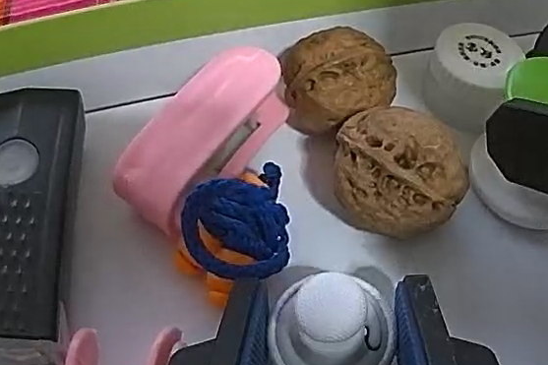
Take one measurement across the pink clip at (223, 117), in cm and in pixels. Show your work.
Real span ≈ 4.8 cm
Edge pixels: (135, 212), (277, 60)
Span in pixels = √((277 − 135)² + (212 − 60)²) = 208 px
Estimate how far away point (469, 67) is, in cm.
15.6
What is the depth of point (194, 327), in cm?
12.3
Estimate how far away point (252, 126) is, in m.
0.138
